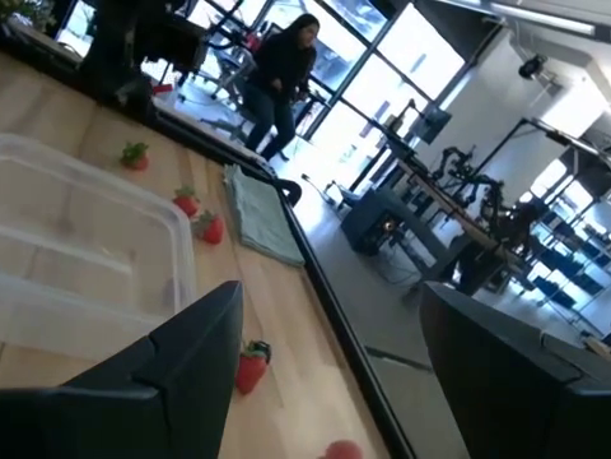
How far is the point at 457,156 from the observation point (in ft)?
13.034

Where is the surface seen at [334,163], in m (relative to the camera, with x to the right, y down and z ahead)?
(0.291, -0.673, 4.280)

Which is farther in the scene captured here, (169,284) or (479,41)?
(479,41)

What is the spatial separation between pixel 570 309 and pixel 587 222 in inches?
37.57

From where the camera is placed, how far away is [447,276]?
3459 mm

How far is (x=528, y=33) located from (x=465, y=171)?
1.617 metres

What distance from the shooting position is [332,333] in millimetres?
579

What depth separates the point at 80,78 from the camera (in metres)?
0.651

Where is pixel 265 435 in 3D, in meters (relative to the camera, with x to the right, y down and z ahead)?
(-0.035, 0.178, 0.357)

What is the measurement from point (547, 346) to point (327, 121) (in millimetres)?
4327

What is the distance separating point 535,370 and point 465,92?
4.856 meters

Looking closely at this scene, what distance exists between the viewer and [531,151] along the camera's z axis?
4.361 meters

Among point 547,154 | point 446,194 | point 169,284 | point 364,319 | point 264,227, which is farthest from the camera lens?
point 547,154

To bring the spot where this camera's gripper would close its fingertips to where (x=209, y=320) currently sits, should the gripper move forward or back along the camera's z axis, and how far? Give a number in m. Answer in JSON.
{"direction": "back", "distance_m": 0.030}

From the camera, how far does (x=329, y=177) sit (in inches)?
168.90

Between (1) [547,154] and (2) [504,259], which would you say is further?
(1) [547,154]

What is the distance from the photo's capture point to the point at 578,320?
13.892ft

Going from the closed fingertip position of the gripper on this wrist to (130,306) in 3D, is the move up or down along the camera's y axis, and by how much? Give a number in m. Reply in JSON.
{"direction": "down", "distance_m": 0.052}

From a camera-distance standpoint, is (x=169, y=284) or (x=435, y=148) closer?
(x=169, y=284)

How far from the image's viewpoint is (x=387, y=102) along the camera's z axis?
4310 millimetres

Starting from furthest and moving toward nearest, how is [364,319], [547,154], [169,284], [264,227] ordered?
[547,154]
[364,319]
[264,227]
[169,284]

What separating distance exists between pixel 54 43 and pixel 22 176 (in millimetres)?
451

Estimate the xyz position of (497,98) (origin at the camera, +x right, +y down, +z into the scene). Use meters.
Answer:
(2.026, -1.382, 4.388)

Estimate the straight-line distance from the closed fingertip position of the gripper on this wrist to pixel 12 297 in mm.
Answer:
224

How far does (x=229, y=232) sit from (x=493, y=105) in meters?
4.524

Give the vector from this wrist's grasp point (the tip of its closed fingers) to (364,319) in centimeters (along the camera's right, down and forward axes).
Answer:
(37.4, 56.6, 260.6)

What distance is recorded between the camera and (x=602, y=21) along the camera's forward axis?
10.478 feet
